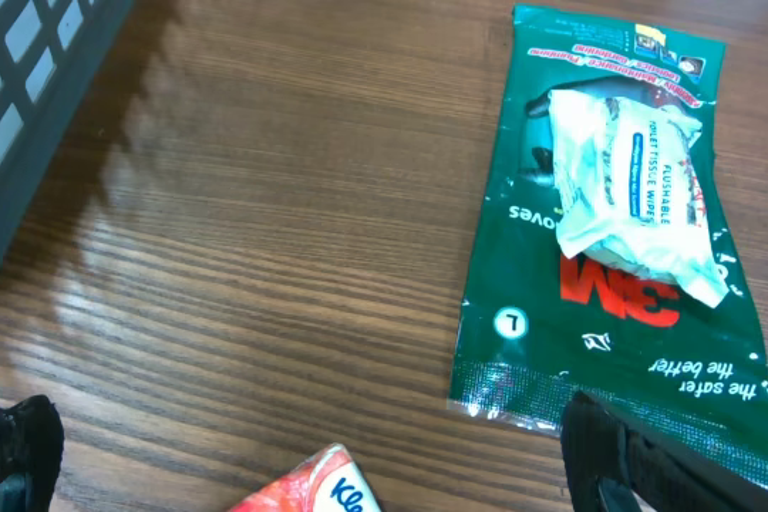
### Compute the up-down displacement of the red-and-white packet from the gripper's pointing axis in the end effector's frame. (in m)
0.076m down

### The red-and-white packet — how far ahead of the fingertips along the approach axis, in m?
around 0.042m

